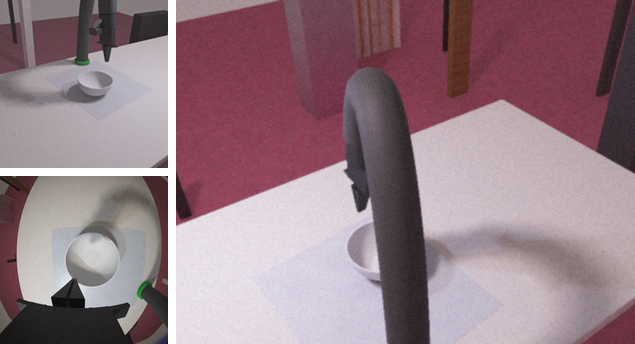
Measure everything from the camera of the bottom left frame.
What's the camera depth reading for the spot at (26, 276)? Reply in plain English. -> Estimated at 0.302 m.
How long would a straight line from the spot at (146, 304) to the bowl at pixel (92, 259) be? Reply in plain English. -> They're about 0.415 m apart.
How far back from the lens is the spot at (159, 254)? Reply in plain English. -> Somewhere near 0.237 m.
Given the bowl at pixel (92, 259) and the spot at (93, 286), return the one closer to the camera. Reply in plain English. -> The spot at (93, 286), it seems.
what depth is the spot at (91, 202) at
Reply in plain English. -> Looks like 0.238 m.
